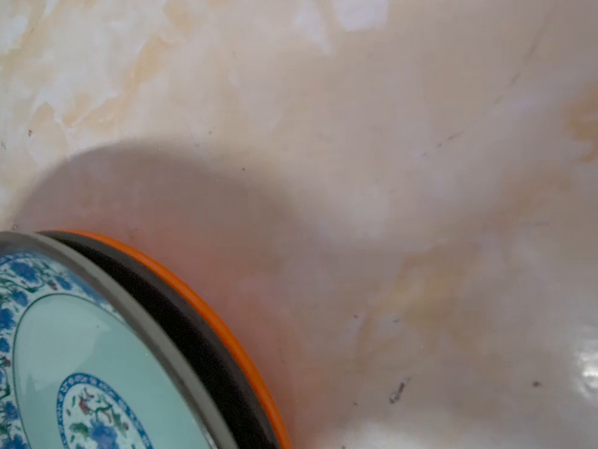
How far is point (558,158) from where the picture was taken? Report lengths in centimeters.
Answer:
9.6 cm
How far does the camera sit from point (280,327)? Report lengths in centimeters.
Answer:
12.1 cm
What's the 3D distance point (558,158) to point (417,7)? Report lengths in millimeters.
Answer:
44 mm
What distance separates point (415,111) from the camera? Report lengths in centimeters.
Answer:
10.2 cm
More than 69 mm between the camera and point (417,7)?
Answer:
yes
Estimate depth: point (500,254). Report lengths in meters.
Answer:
0.101 m
